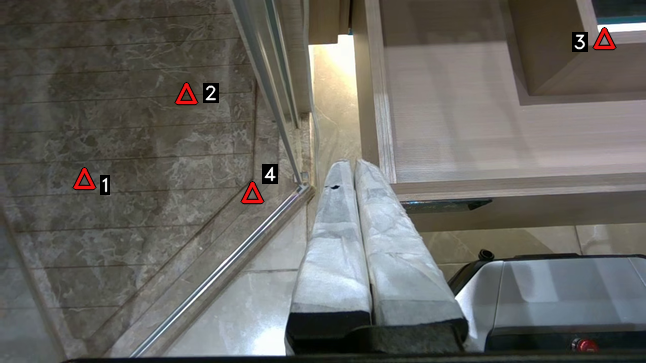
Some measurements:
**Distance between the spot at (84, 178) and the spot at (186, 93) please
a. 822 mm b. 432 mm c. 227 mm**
c. 227 mm

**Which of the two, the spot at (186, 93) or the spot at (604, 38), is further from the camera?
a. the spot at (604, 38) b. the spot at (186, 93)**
b. the spot at (186, 93)

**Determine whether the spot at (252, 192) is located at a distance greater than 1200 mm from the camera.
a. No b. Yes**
a. No

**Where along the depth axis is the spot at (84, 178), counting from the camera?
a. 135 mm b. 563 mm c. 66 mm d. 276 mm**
b. 563 mm

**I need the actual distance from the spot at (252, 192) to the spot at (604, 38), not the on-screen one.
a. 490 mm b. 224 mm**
a. 490 mm

